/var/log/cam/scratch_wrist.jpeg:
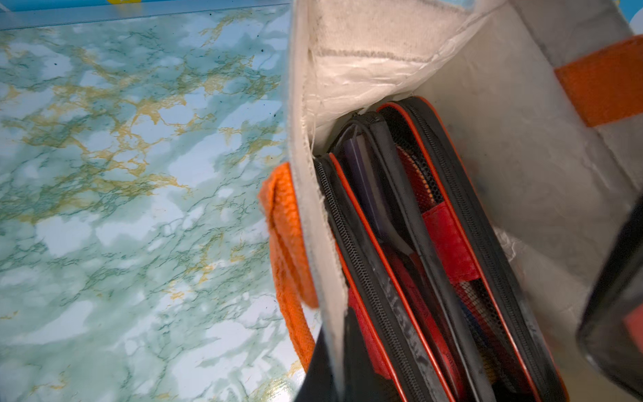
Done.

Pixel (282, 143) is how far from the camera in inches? Around 12.5 in
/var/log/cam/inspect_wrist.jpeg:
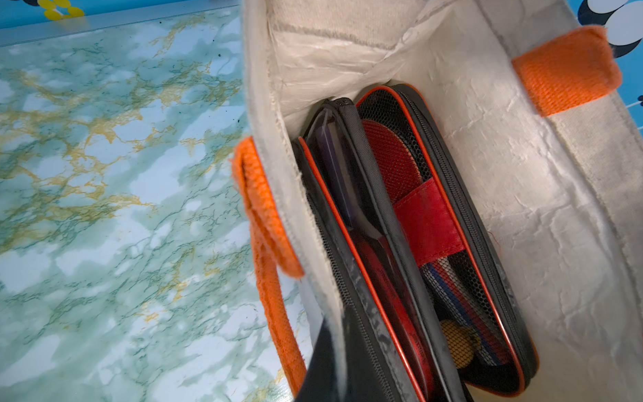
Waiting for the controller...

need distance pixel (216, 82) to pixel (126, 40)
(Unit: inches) Around 4.6 in
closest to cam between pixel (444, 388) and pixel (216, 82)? Pixel (444, 388)
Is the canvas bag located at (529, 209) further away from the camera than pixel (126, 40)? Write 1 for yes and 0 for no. 0
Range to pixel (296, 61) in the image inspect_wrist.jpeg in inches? Around 4.6 in
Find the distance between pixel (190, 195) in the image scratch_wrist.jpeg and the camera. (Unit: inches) Around 11.4 in
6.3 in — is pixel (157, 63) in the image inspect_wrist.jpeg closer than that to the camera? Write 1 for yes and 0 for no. 0
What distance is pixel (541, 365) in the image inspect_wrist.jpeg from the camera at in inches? Around 7.3 in
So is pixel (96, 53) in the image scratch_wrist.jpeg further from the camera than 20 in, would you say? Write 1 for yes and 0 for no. 0
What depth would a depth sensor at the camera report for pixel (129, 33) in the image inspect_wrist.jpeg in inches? Around 11.9 in
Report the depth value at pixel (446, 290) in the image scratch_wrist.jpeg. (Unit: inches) Around 5.9 in
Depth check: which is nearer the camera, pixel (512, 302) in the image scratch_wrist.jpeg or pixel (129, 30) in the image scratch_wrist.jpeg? Pixel (512, 302) in the image scratch_wrist.jpeg
